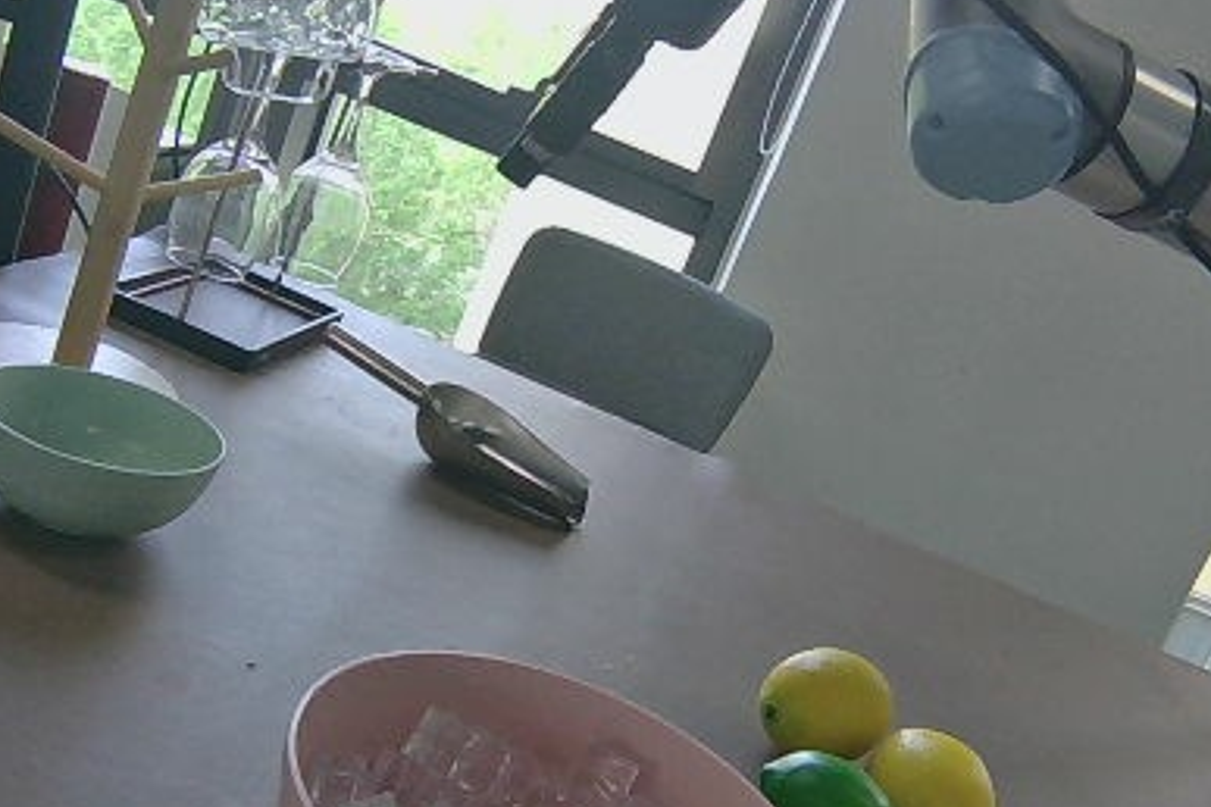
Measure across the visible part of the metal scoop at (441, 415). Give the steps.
Actual size ≈ 24.0 cm
Edges: (329, 325), (576, 522)
Size in pixels = √((576 - 329)² + (522 - 325)²) = 316 px
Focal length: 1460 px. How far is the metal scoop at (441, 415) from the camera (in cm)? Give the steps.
Depth = focal length · actual size / size in pixels = 1460 · 24.0 / 316 = 110.9 cm
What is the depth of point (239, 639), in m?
0.73
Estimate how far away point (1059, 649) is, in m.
1.24
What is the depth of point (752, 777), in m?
0.80
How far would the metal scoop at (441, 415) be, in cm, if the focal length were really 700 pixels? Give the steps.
Depth = focal length · actual size / size in pixels = 700 · 24.0 / 316 = 53.2 cm
